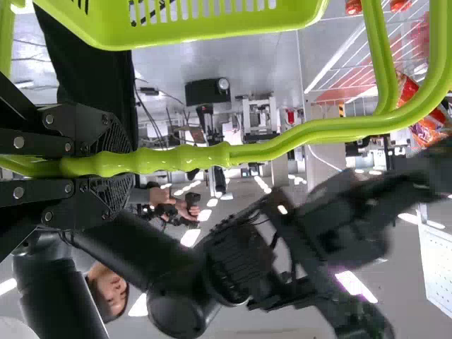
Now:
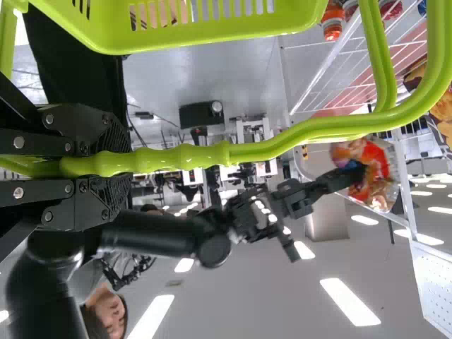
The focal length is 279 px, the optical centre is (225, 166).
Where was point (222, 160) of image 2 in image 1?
moved
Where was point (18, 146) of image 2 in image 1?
on the gripper
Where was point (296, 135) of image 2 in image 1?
moved
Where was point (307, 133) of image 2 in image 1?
moved
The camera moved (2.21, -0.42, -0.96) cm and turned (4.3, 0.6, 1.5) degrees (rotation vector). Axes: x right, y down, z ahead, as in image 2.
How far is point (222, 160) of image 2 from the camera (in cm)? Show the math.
In image 1: it moved, so can't triangulate
Estimated depth: about 14.6 cm
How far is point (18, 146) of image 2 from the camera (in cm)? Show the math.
In image 1: it moves with the camera, so can't triangulate
Estimated depth: about 10.7 cm
